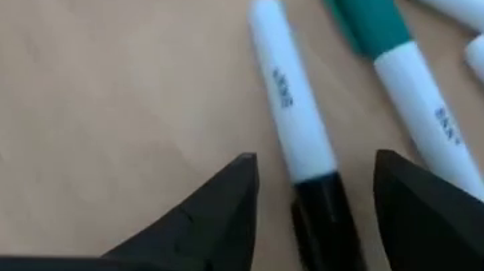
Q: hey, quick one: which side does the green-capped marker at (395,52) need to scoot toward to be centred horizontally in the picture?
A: left
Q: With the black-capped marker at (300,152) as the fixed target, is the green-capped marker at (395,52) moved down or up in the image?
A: down
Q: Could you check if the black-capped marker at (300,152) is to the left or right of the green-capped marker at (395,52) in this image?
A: left
